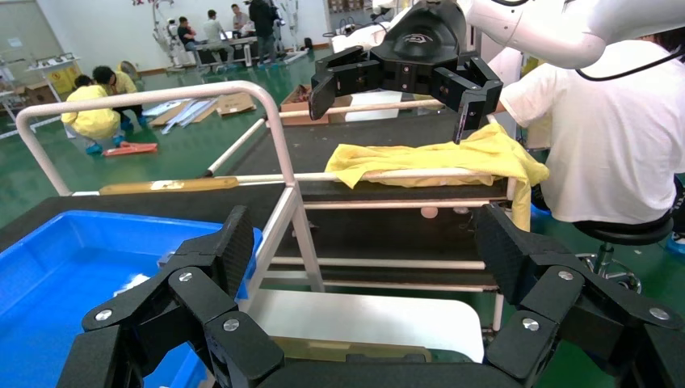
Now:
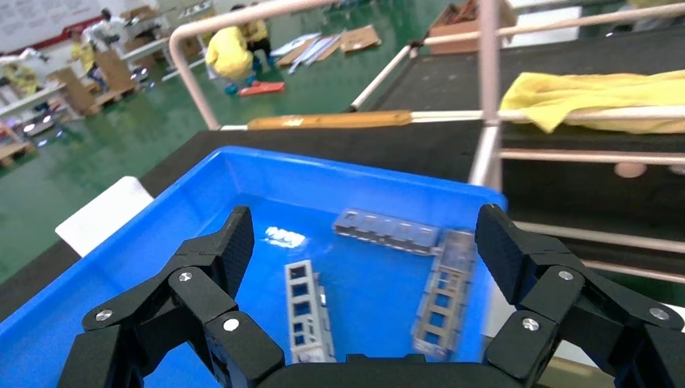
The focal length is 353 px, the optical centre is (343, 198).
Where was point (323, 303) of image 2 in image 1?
hidden
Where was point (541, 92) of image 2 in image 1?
[352, 158]
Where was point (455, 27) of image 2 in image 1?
[301, 104]
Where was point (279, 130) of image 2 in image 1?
[128, 195]
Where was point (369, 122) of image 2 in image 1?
[205, 186]
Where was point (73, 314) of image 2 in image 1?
out of view
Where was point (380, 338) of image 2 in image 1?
hidden
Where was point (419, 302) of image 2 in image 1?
hidden
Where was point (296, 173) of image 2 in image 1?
[129, 228]
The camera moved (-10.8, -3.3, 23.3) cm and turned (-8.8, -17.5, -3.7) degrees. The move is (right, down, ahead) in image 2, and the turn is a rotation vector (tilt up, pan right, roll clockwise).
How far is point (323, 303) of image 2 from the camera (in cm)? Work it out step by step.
In image 1: hidden, so can't triangulate
Estimated depth ~ 34.2 cm
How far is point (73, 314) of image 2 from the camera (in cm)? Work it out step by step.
In image 1: out of view, so can't triangulate
Estimated depth ~ 32.6 cm
